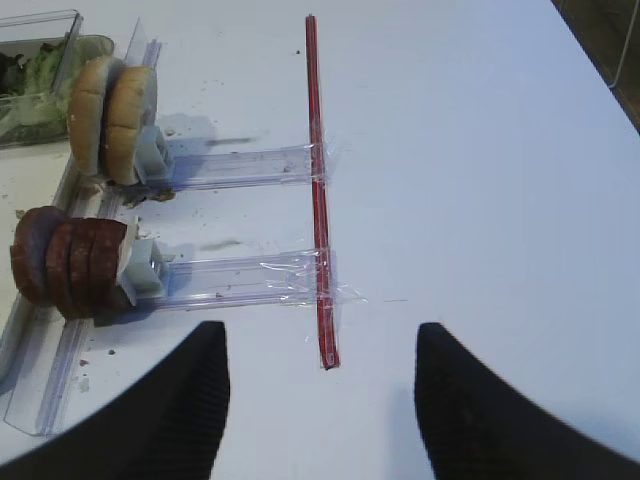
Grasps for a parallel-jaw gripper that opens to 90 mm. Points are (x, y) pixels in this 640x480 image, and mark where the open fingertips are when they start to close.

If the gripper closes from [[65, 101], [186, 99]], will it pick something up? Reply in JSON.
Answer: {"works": true}

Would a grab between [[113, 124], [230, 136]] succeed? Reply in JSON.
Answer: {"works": false, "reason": "finger_hits_object"}

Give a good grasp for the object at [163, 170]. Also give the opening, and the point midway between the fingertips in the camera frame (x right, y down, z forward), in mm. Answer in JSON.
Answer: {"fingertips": [[60, 127], [172, 98]], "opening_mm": 78, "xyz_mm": [-146, -80, 349]}

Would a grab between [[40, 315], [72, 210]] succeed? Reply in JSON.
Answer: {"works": true}

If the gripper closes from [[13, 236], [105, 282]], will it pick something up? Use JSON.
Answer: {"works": false, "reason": "slips"}

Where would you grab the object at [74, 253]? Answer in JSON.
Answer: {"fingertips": [[92, 327], [111, 208]]}

